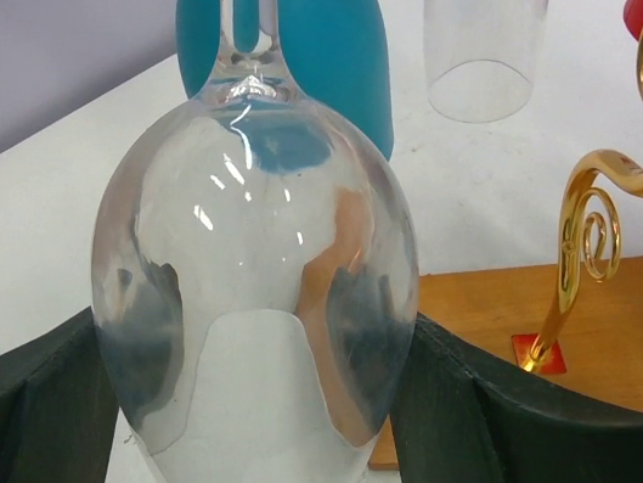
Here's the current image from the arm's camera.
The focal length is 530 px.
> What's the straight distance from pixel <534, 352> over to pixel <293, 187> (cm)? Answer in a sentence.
Pixel <534, 352> and pixel <293, 187> sit about 27.9 centimetres from each other.
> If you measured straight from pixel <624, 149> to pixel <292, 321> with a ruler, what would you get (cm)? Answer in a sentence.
Pixel <292, 321> lies at a distance from pixel <624, 149> of about 42.2 centimetres.
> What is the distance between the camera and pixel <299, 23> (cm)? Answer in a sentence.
In camera coordinates, pixel <299, 23> has a depth of 16.0 centimetres.
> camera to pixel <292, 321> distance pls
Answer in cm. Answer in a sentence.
Along the camera's viewing axis, pixel <292, 321> is 8.6 centimetres out.
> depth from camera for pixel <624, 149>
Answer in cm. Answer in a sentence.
The range from the camera to pixel <624, 149> is 42.7 centimetres.
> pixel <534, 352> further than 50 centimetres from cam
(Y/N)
N
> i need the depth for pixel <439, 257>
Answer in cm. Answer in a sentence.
Measured from the camera, pixel <439, 257> is 39.6 centimetres away.
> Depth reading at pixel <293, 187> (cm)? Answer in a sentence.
Measured from the camera, pixel <293, 187> is 8.7 centimetres away.
